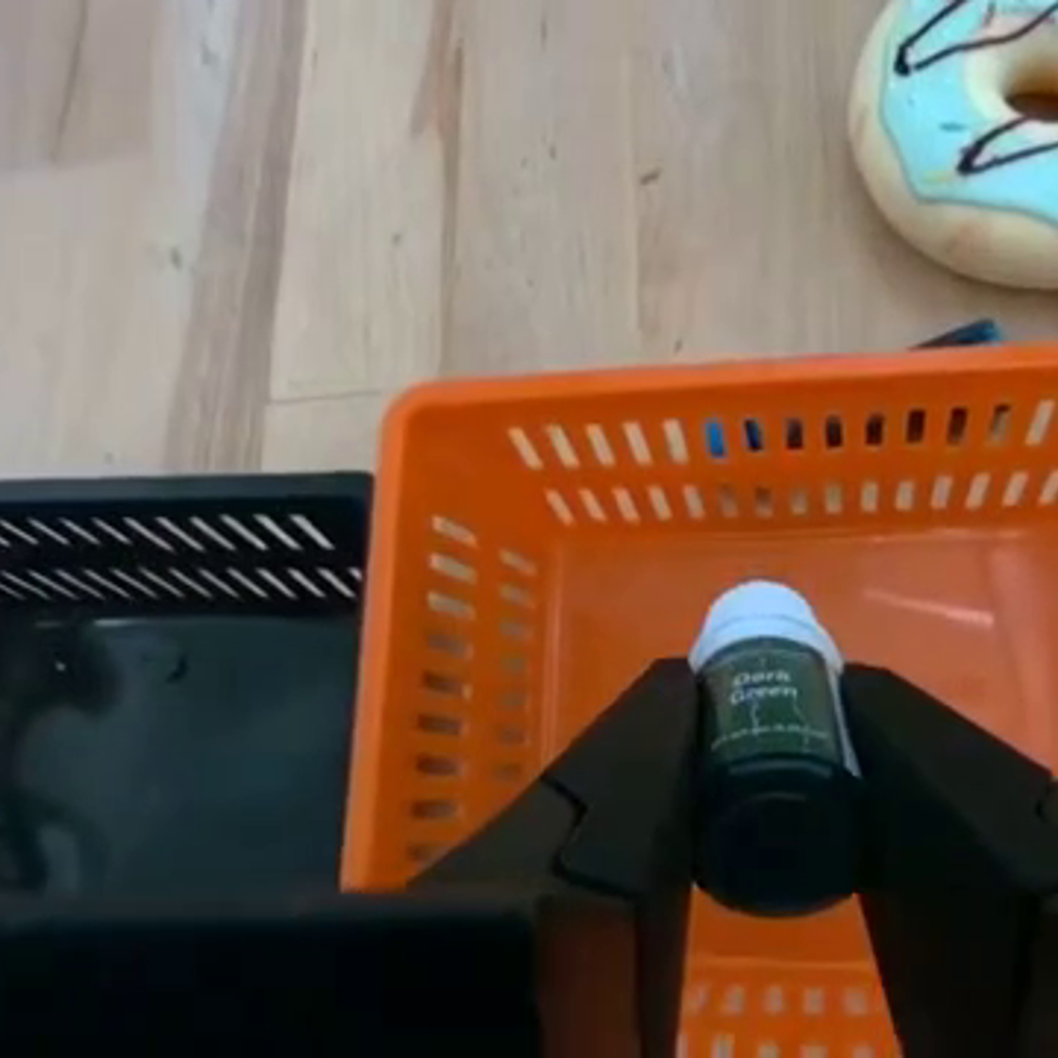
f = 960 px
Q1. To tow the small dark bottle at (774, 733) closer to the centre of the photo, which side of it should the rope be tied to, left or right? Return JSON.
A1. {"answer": "left"}

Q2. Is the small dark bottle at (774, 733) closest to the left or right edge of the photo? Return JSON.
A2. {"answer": "right"}

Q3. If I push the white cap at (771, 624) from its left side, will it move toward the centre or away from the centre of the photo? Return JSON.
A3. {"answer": "away from the centre"}

